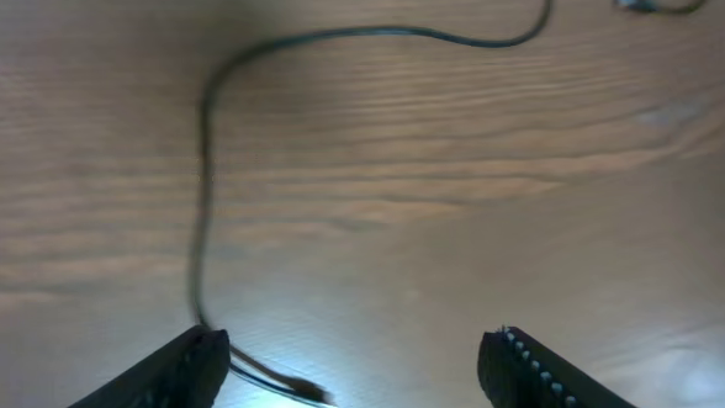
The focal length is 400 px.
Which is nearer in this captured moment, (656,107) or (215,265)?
(215,265)

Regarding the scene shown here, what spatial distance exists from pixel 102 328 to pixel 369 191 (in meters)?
0.188

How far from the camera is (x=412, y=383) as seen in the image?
0.289 metres

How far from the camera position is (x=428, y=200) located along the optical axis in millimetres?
303

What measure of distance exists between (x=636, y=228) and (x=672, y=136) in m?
0.103

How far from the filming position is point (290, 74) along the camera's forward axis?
0.278m

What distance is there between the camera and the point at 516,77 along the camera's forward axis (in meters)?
0.337

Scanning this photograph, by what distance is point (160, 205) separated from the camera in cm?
24.7

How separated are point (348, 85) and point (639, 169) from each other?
284 mm

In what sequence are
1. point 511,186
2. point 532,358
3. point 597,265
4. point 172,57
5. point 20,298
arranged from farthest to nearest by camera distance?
point 597,265
point 511,186
point 172,57
point 20,298
point 532,358

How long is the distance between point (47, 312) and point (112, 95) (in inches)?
5.25

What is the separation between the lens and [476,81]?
32.5 cm

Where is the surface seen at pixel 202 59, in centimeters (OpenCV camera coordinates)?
(-10.5, -9.5, 26.1)

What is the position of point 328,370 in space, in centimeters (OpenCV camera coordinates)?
(-2.3, 11.3, 27.1)

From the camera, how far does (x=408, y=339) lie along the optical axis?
0.290 m

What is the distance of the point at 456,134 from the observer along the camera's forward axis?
315mm

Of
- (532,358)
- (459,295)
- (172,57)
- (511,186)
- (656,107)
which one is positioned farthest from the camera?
(656,107)

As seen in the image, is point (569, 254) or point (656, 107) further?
point (656, 107)

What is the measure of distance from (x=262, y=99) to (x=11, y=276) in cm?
17.9

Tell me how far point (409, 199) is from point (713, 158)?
1.101ft

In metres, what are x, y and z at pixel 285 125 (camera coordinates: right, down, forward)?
(-0.053, -0.054, 0.275)

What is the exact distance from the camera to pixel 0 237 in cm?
22.0
